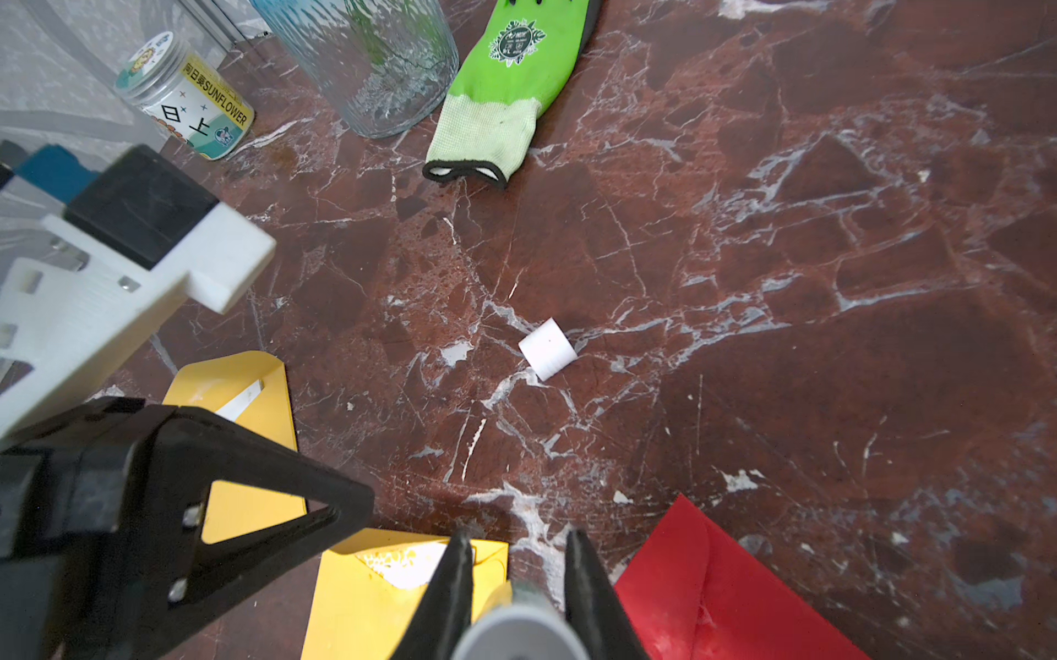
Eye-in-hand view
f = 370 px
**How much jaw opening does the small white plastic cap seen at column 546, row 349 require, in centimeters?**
2.2 cm

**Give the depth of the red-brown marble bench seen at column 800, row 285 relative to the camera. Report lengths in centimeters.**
18.0 cm

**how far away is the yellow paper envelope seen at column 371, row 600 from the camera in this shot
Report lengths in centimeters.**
18.9 cm

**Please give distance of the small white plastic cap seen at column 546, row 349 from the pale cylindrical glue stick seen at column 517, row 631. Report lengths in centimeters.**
12.8 cm

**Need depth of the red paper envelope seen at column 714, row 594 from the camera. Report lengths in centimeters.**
14.5 cm

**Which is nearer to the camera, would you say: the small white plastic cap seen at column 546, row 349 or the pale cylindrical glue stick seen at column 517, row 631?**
the pale cylindrical glue stick

